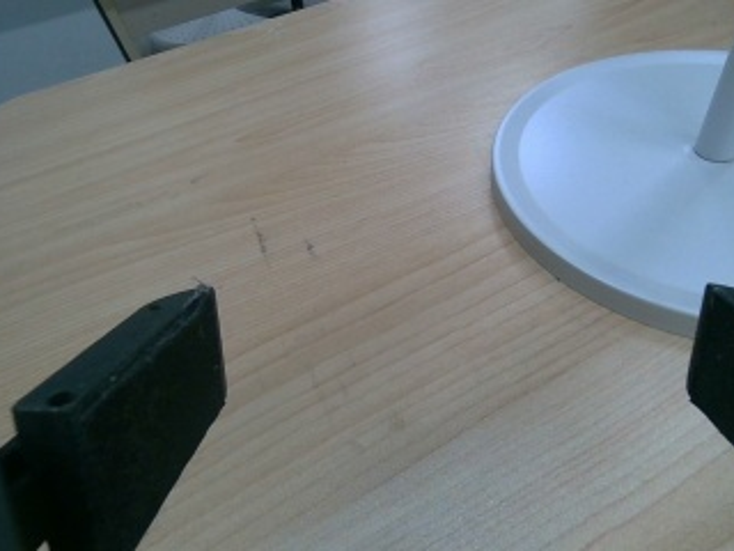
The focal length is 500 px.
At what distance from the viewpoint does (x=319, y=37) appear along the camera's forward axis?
1.327ft

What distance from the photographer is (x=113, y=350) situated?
0.236ft

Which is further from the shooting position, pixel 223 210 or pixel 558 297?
pixel 223 210

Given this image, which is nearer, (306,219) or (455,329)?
(455,329)

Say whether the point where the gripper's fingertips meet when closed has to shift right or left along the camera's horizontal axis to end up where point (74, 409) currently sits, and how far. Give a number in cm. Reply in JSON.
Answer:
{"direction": "left", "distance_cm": 5.1}

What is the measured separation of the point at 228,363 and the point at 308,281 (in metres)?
0.050

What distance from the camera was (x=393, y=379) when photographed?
18.8cm

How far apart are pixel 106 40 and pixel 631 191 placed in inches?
51.47

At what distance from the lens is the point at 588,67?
29.0cm

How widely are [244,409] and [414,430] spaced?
65mm

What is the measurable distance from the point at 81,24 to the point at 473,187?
1.241 metres

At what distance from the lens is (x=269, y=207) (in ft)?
0.884

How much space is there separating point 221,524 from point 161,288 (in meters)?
0.119

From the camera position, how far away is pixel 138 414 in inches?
2.72

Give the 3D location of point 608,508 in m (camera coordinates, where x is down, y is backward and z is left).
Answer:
(0.071, -0.145, -0.073)

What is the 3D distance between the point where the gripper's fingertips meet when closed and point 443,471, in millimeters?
76

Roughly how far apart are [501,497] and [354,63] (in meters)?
0.315

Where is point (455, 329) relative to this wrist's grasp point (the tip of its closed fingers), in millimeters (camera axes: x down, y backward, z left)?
(14, -85, -18)

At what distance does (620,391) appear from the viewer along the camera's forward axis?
6.64 inches

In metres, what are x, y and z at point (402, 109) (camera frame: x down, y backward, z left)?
(-0.105, -0.313, -0.023)

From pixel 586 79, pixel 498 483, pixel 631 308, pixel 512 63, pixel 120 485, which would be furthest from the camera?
pixel 512 63

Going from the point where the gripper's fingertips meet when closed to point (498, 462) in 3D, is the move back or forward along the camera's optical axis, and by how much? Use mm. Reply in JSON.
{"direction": "forward", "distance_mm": 48}

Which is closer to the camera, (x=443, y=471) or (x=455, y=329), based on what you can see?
(x=443, y=471)

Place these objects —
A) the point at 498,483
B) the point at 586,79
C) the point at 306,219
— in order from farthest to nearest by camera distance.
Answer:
the point at 586,79 → the point at 306,219 → the point at 498,483

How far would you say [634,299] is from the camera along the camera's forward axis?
18.1 centimetres

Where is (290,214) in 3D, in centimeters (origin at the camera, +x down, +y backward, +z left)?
(-3.2, -26.3, 3.9)

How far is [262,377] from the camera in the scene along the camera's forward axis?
0.199 metres
